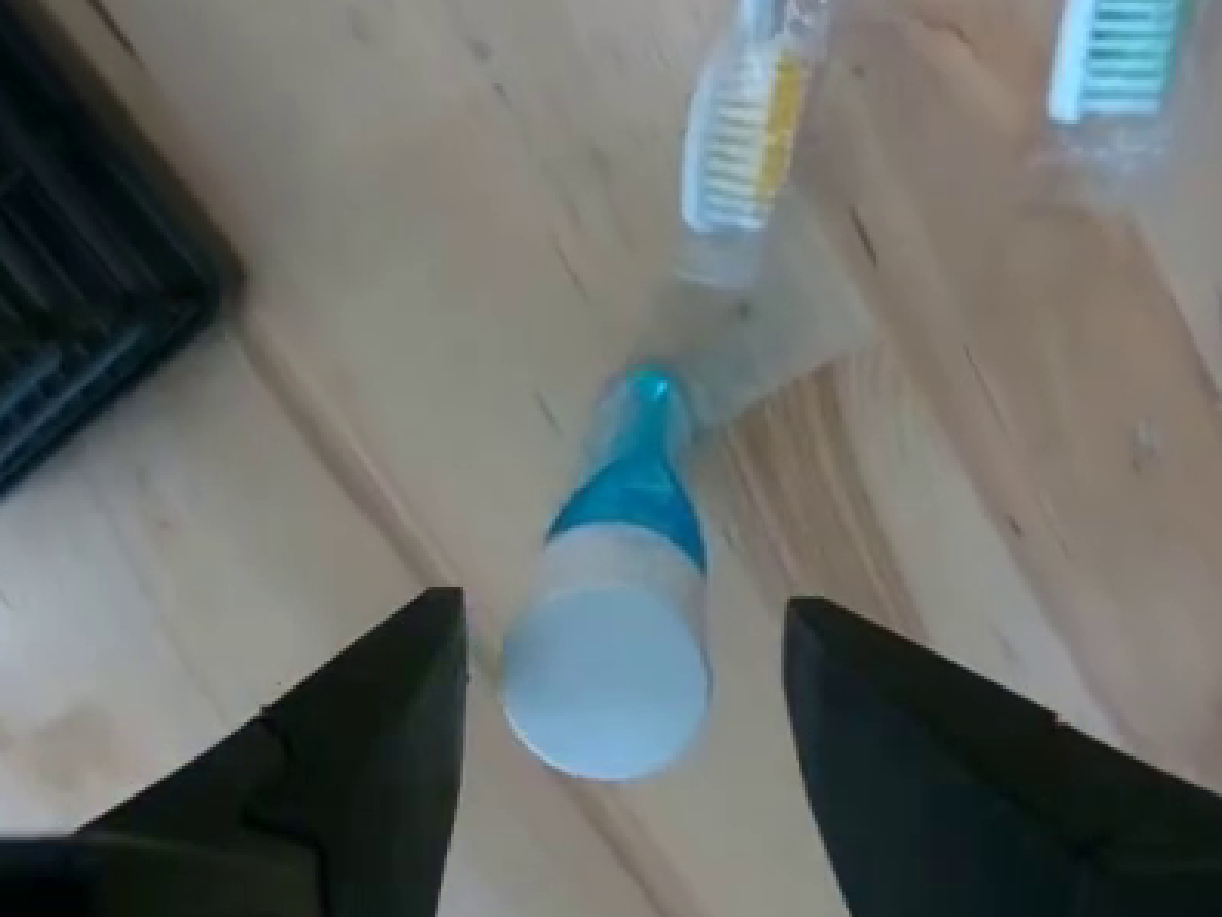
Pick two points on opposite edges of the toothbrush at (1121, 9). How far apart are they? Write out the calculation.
Real size ≈ 1.8 cm
Edge pixels: (1067, 1), (1189, 21)
Size in the image = √((1189 − 1067)² + (21 − 1)²) = 124 px
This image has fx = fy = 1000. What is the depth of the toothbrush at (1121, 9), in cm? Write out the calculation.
Distance = focal length × real size / size in the image = 1000 × 1.8 / 124 = 14.5 cm
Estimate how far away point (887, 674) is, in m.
0.085
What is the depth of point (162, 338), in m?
0.179
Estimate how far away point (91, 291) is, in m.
0.172
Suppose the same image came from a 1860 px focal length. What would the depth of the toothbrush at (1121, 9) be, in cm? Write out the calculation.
Distance = focal length × real size / size in the image = 1860 × 1.8 / 124 = 27.0 cm
